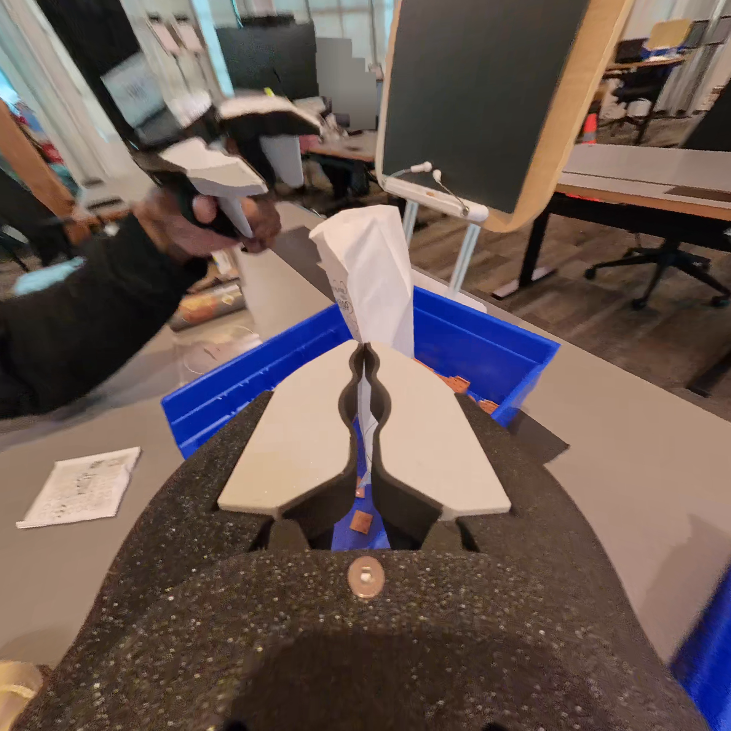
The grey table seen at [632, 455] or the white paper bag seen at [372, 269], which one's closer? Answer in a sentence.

Of the two, the white paper bag seen at [372, 269] and the grey table seen at [632, 455], the one nearest the camera is the white paper bag.

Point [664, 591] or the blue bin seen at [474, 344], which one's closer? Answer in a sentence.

Of the two, the blue bin seen at [474, 344] and point [664, 591], the one nearest the camera is point [664, 591].

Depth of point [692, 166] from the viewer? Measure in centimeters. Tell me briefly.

In camera coordinates, point [692, 166] has a depth of 126.8 cm.

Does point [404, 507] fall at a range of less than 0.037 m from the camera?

no

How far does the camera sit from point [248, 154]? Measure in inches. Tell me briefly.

Point [248, 154] sits 10.1 in from the camera.

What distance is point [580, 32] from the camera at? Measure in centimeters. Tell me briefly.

The distance from the camera to point [580, 32] is 24.2 cm.

